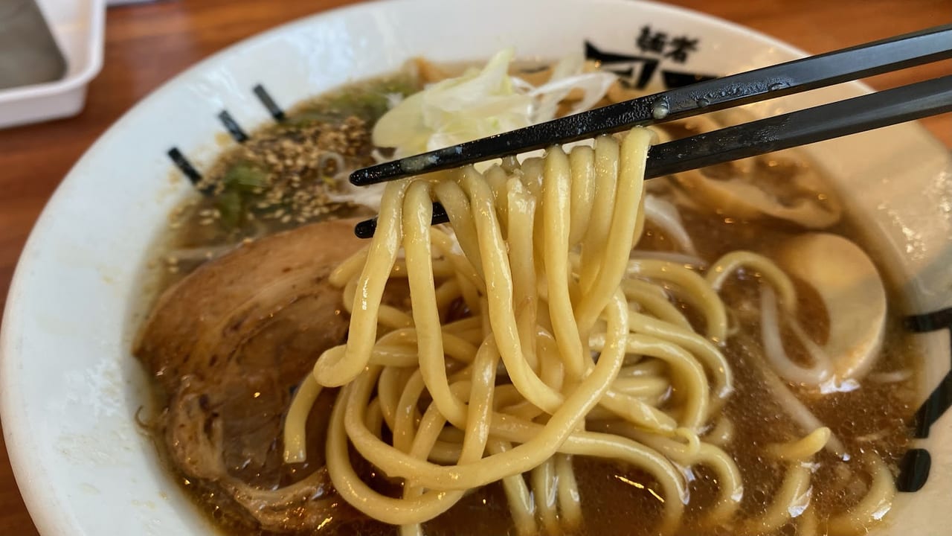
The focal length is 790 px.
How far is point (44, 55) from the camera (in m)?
0.235
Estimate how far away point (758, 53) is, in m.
0.223
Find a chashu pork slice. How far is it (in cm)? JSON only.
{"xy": [250, 375], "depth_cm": 16.9}
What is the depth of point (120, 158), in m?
0.186
